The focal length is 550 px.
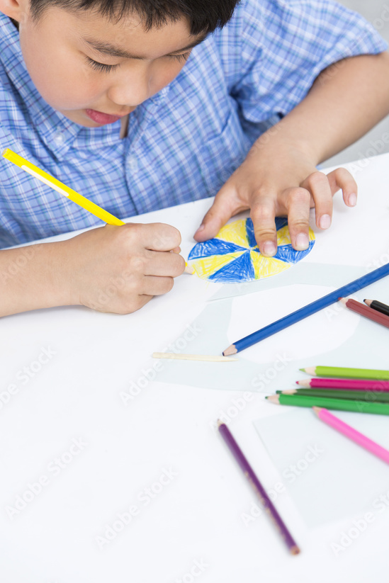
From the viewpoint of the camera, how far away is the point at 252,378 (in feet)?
1.42

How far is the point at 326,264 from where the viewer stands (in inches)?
20.8

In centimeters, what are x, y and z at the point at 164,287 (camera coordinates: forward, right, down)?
(52, -3, 0)

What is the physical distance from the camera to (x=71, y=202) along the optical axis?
0.70m

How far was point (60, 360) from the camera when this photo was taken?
1.56ft

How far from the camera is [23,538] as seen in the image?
1.18 ft

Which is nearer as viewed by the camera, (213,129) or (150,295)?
(150,295)

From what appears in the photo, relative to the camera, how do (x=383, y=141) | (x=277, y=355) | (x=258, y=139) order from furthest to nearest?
(x=383, y=141) > (x=258, y=139) > (x=277, y=355)

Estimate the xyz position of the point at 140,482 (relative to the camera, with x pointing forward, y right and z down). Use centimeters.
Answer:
(38, -4, 13)

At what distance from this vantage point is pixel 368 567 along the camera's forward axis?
0.32 metres

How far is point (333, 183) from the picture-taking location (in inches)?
23.7

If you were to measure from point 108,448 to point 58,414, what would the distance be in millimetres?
54

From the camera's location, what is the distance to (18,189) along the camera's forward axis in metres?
0.68

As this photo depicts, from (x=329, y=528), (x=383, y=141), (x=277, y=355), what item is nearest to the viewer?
(x=329, y=528)

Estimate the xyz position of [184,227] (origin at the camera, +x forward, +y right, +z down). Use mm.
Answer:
(607, -11, -71)

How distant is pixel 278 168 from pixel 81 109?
23cm

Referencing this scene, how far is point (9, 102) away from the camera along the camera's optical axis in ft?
2.12

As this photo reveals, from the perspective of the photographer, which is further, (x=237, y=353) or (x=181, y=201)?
(x=181, y=201)

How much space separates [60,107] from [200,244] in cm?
20

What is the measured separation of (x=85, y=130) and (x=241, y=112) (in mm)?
272

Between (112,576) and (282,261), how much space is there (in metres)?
0.32

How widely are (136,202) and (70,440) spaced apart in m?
0.41

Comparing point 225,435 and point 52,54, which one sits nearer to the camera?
point 225,435
